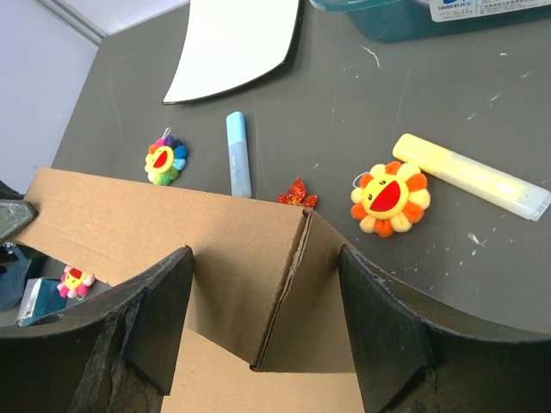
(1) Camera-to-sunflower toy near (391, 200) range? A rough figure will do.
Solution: ~27 cm
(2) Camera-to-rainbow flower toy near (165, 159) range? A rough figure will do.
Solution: ~46 cm
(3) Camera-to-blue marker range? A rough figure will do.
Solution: ~38 cm
